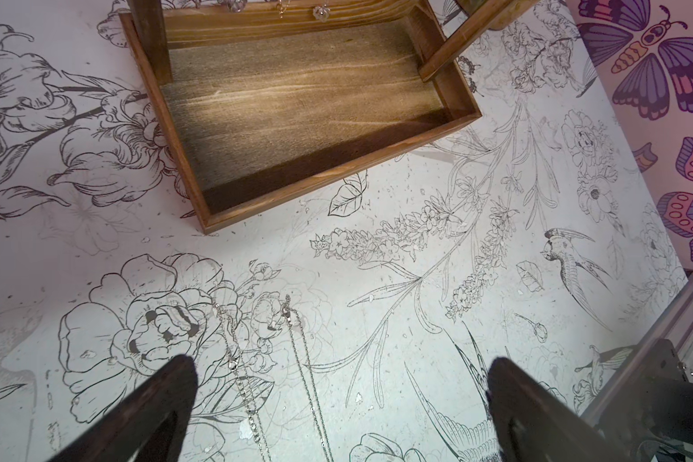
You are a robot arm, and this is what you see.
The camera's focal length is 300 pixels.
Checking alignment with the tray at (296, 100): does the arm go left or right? Left
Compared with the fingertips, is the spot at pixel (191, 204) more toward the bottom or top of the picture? Top
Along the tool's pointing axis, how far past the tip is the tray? 23.1 cm
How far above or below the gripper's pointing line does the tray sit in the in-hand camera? Up 4.1 cm
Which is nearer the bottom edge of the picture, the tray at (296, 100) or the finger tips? The finger tips
